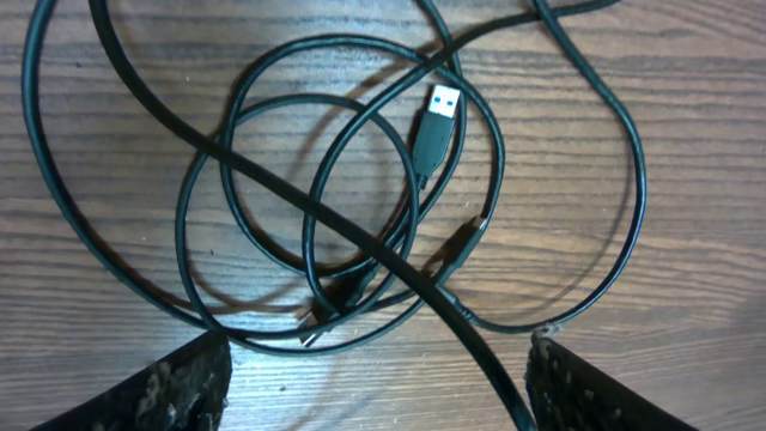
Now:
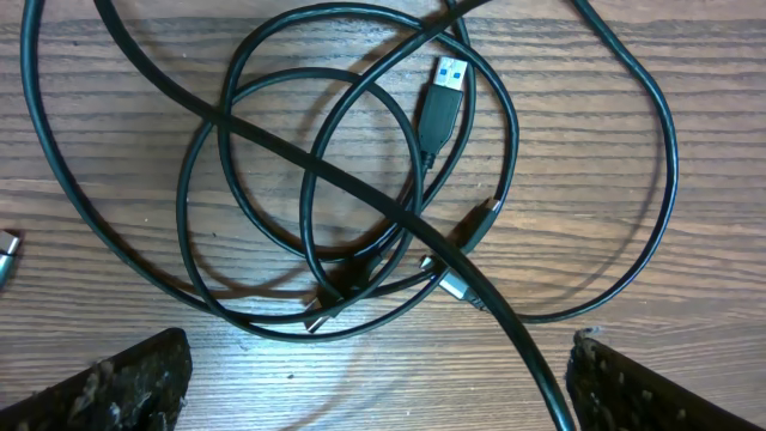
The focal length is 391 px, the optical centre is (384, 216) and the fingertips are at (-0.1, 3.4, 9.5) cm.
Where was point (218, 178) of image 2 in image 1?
[218, 198]
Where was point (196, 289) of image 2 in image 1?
[193, 306]
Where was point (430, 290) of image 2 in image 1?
[422, 303]
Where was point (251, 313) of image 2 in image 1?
[246, 328]
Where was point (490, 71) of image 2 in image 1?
[480, 100]
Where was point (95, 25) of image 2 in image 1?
[98, 48]
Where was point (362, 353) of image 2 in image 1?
[352, 365]
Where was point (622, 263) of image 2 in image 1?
[595, 276]
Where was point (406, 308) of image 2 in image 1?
[399, 321]
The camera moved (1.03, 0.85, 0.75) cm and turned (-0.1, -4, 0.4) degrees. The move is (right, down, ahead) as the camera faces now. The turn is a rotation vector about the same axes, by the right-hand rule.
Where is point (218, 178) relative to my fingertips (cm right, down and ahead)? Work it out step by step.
Match in image 1: (218, 198)
Lens distortion: small
With the camera's turn undone = (218, 198) rotated by (0.1, 4, -0.4) degrees = (249, 199)
Parallax in x = 249 - 218 = 31 px
Pixels from centre = 249 - 384 = -135 px
Depth = (focal length × move right - pixels from centre × move ahead) / parallax = (391 × 1.03 - (-135) × 0.75) / 31 = (402.73 - (-101.25)) / 31 = 503.98 / 31 = 16.3 cm
Right of the camera = (x - centre x) × depth / focal length = (218 - 384) × 16.3 / 391 = -6.9 cm
Down from the camera = (y - centre y) × depth / focal length = (178 - 216) × 16.3 / 391 = -1.6 cm
From the fingertips = (right, down, depth) - fingertips = (-6.9, -1.6, 16.3) - (-0.1, 3.4, 9.5) = (-6.8, -5.0, 6.8) cm
Between the fingers? no
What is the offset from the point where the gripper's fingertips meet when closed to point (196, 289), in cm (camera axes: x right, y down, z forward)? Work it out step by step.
Match in image 1: (193, 306)
Lens distortion: small
With the camera's turn undone = (193, 306) rotated by (0.1, 4, -0.4) degrees = (226, 304)
Parallax in x = 226 - 196 = 30 px
Pixels from centre = 226 - 384 = -158 px
Depth = (focal length × move right - pixels from centre × move ahead) / parallax = (391 × 1.03 - (-158) × 0.75) / 30 = (402.73 - (-118.5)) / 30 = 521.23 / 30 = 17.4 cm
Right of the camera = (x - centre x) × depth / focal length = (196 - 384) × 17.4 / 391 = -8.4 cm
Down from the camera = (y - centre y) × depth / focal length = (289 - 216) × 17.4 / 391 = 3.2 cm
From the fingertips = (right, down, depth) - fingertips = (-8.4, 3.2, 17.4) - (-0.1, 3.4, 9.5) = (-8.3, -0.2, 7.9) cm
Between the fingers? no
